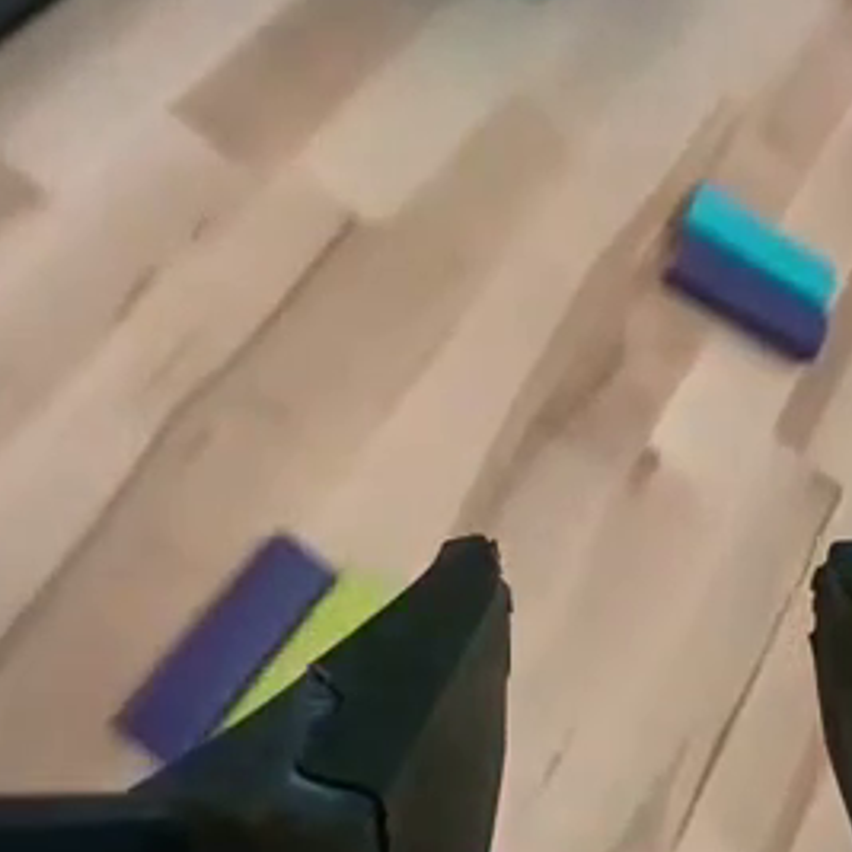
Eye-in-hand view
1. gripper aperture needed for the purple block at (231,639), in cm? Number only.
2.4
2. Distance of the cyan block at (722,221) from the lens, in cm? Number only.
44.7
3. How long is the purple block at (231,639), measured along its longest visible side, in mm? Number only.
73
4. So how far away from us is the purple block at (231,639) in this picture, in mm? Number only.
319
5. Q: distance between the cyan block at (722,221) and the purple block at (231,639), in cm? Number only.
26.2
